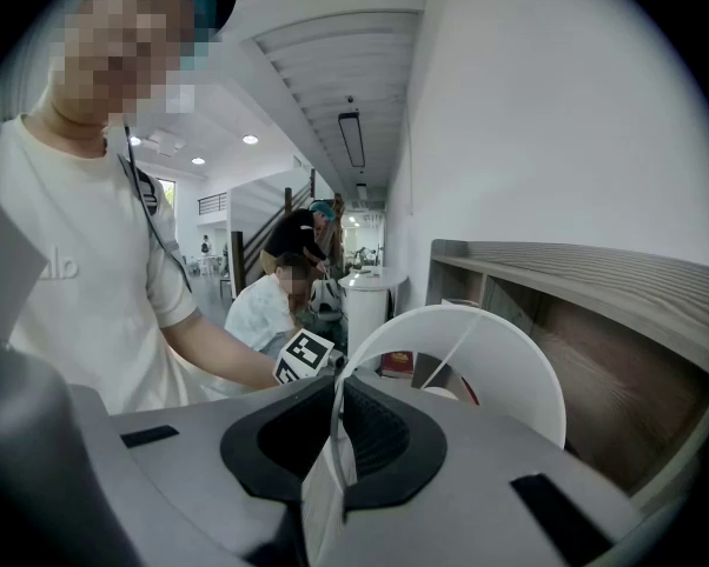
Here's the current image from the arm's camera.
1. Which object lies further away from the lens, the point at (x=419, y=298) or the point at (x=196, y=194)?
The point at (x=196, y=194)
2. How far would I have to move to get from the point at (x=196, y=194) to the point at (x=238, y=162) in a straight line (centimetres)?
175 centimeters
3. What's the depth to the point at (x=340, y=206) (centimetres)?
414 centimeters
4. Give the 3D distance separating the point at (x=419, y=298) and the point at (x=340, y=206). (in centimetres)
366 centimeters
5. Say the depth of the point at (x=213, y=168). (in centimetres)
351 centimeters
